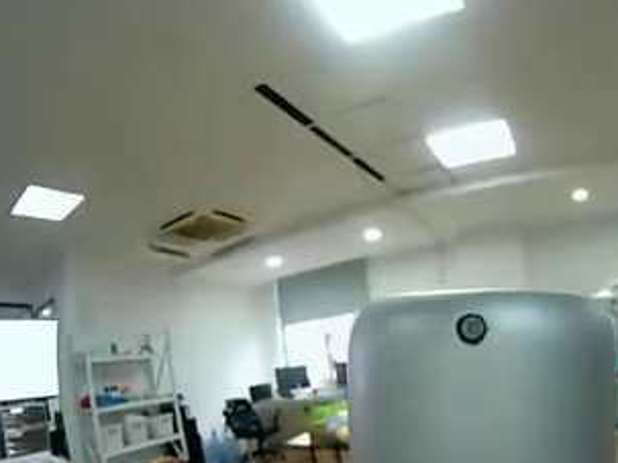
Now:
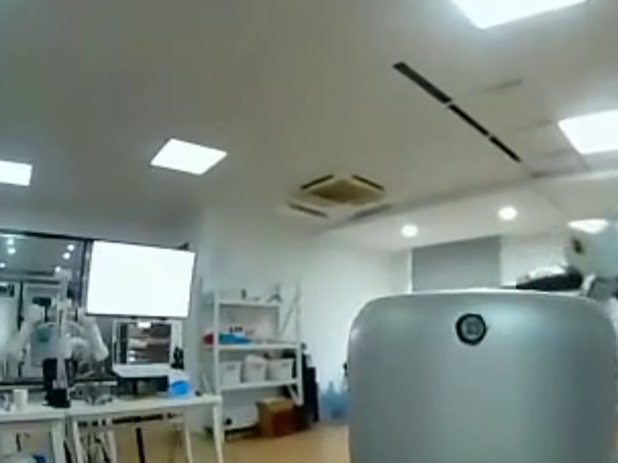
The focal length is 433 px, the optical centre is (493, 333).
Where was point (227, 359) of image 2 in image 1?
[107, 423]
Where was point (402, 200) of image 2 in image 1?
[265, 231]
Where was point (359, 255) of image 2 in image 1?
[225, 293]
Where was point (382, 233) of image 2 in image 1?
[246, 267]
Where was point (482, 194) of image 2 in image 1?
[346, 217]
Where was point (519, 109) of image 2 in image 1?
[382, 126]
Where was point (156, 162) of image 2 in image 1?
[15, 211]
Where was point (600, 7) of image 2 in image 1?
[477, 15]
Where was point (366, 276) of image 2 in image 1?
[233, 314]
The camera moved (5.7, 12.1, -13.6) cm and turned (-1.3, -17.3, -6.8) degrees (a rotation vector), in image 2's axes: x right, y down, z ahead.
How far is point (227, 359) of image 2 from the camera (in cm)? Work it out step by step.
Match in image 1: (107, 423)
Lens distortion: too large to triangulate
Depth ≈ 404.3 cm
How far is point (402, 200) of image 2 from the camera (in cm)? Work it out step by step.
Match in image 1: (265, 231)
Lens distortion: too large to triangulate
Depth ≈ 467.2 cm
